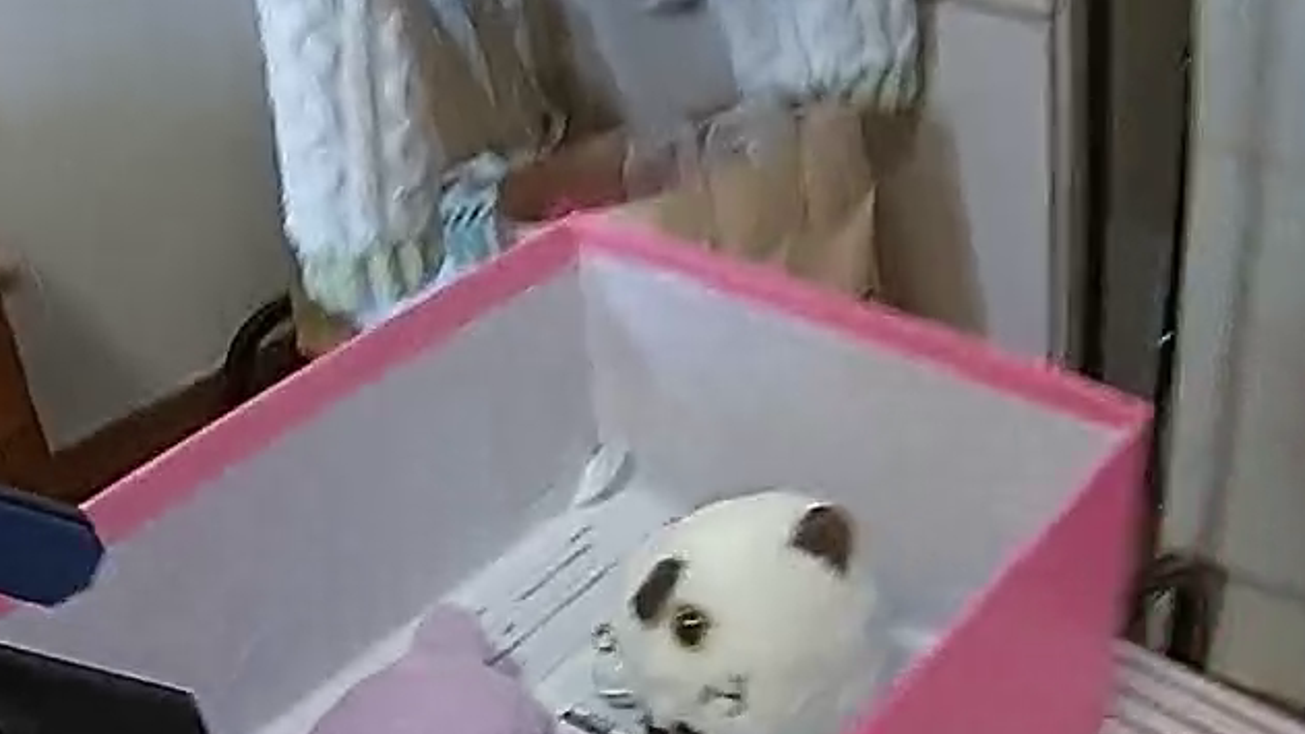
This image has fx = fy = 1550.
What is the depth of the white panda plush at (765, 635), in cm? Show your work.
True size ~ 6.6 cm
Opposite edges: (616, 665), (880, 612)
Size in the image = sqrt((880 - 616)**2 + (665 - 612)**2) = 269 px
Depth = focal length * true size / size in the image = 1550 * 6.6 / 269 = 38.0 cm
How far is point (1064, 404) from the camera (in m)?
0.37
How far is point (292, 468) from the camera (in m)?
0.42
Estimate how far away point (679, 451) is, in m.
0.49
